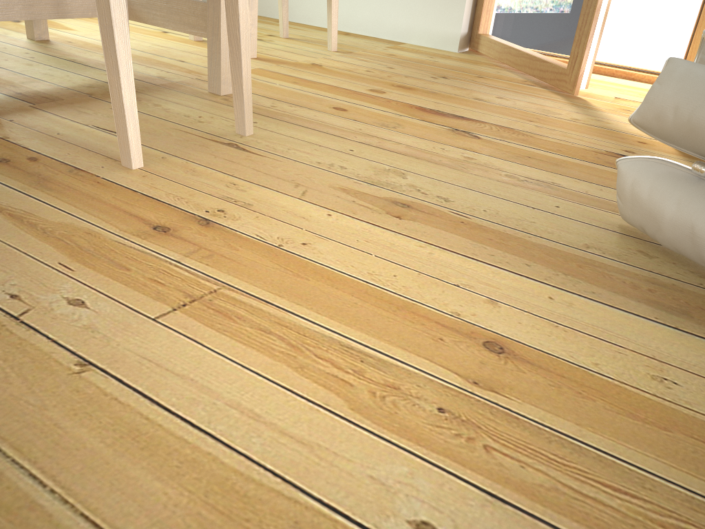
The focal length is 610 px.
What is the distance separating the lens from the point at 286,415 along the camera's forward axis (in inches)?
23.6

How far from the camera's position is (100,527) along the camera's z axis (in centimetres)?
47

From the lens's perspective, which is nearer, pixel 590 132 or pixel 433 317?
pixel 433 317

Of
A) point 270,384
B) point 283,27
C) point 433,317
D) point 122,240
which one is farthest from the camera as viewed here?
point 283,27

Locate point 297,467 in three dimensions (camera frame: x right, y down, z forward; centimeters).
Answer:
(-5, 20, 54)

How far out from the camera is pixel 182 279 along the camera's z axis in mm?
809

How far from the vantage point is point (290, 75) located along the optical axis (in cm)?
203

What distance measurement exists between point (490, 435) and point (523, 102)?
1605mm

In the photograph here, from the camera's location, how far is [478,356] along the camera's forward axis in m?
0.72

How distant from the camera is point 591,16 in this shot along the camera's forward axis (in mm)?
2003

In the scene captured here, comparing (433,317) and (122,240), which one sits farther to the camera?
(122,240)

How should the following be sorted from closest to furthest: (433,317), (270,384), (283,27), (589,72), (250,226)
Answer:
(270,384) < (433,317) < (250,226) < (589,72) < (283,27)

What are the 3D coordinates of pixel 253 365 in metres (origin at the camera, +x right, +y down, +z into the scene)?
(-0.11, 0.13, 0.66)

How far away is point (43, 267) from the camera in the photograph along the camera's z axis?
80 cm

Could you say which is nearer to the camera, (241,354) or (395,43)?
(241,354)

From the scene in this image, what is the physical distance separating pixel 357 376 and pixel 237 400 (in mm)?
133

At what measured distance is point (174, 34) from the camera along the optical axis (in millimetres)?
2547

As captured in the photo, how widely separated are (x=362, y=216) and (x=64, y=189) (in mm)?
507

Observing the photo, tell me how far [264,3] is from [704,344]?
10.1 feet

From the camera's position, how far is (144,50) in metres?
2.17

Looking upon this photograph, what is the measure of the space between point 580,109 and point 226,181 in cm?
133

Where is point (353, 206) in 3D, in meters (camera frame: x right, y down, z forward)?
(0.00, -0.07, 1.09)

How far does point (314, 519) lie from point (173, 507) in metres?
0.11
